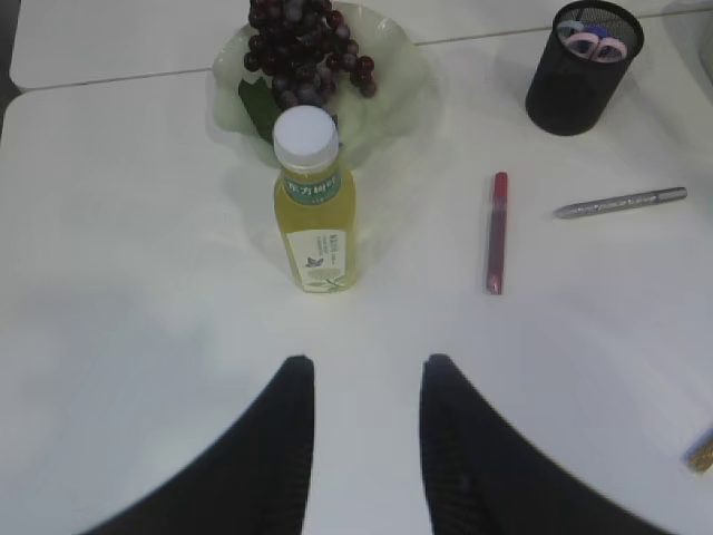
**Which of pixel (230, 392) and pixel (247, 219) is the camera farther from?**
pixel (247, 219)

**Could you check which is nearer to the camera, the bottle at pixel (314, 201) or pixel (478, 76)?**
bottle at pixel (314, 201)

**Find how much deeper pixel (90, 66) is than pixel (281, 451) in this image. (Unit: millimeters) Leave out the unit.**
553

**Quick sanity check: pixel (505, 312) more than 370 millimeters out from the camera? Write 1 for yes and 0 for no.**
1

**What's the camera's distance to pixel (291, 284), in millimeters? Leave out the unit.**
513

